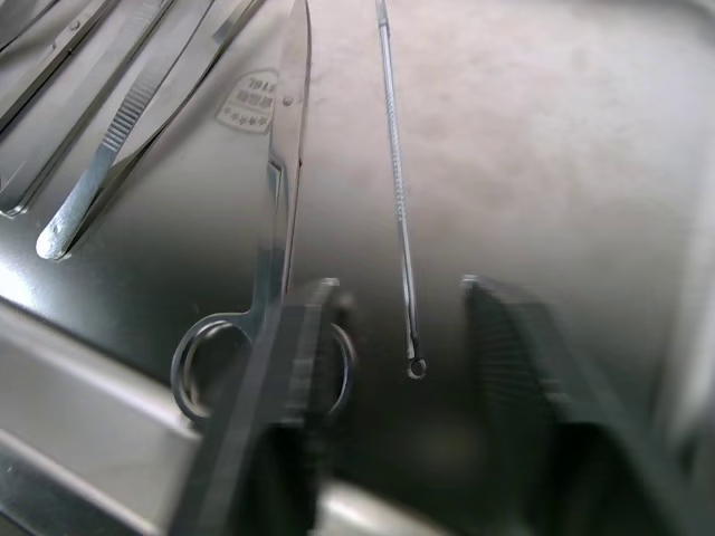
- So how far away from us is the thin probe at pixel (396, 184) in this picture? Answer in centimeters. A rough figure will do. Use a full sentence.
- The depth of the thin probe at pixel (396, 184) is 12cm.
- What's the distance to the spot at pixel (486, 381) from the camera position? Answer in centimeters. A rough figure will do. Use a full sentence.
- The spot at pixel (486, 381) lies at roughly 9cm from the camera.
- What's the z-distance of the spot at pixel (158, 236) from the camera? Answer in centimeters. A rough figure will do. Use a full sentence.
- The camera is separated from the spot at pixel (158, 236) by 12cm.
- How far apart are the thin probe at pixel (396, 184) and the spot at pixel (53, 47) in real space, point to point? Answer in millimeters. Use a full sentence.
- The vector from the thin probe at pixel (396, 184) to the spot at pixel (53, 47) has a length of 149mm.
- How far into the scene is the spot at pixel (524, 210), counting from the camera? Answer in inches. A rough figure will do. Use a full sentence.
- In camera coordinates, the spot at pixel (524, 210) has a depth of 5in.
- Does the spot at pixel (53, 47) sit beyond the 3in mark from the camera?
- yes
